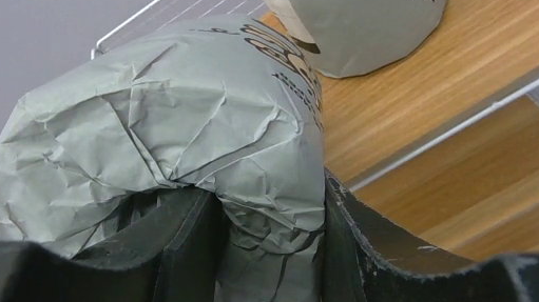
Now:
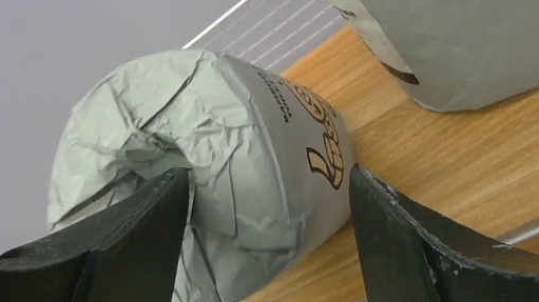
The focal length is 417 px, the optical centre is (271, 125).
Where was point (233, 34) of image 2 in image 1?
[165, 16]
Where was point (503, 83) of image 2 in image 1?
[381, 52]
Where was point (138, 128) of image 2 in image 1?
moved
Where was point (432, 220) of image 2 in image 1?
on the gripper
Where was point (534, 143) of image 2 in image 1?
[402, 96]
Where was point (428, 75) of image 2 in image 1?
[326, 43]
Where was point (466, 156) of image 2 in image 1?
[355, 109]
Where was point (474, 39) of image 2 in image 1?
[357, 13]
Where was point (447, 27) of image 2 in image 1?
[338, 3]
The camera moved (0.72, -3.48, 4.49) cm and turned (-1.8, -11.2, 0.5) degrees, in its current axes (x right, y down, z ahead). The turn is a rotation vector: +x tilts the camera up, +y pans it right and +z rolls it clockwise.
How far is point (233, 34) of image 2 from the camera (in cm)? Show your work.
In image 1: (165, 16)
Lens distortion: small
Corrected for the turn = (165, 16) rotated by (1.8, 11.2, -0.5) degrees = (247, 6)
Disparity in y = 6 - 34 = -28 px
Pixels from centre = 6 - 125 = -119 px
Depth = (focal length * move down - pixels from centre * move ahead) / disparity = (417 * (-3.48) - (-119) * 4.49) / (-28) = (-1451.16 - (-534.31)) / (-28) = -916.85 / (-28) = 32.7 cm
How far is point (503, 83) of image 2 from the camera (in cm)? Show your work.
In image 1: (381, 52)
Lens distortion: small
Corrected for the turn = (381, 52) rotated by (1.8, 11.2, -0.5) degrees = (474, 31)
Disparity in y = 31 - 83 = -52 px
Pixels from centre = 31 - 125 = -94 px
Depth = (focal length * move down - pixels from centre * move ahead) / disparity = (417 * (-3.48) - (-94) * 4.49) / (-52) = (-1451.16 - (-422.06)) / (-52) = -1029.1 / (-52) = 19.8 cm
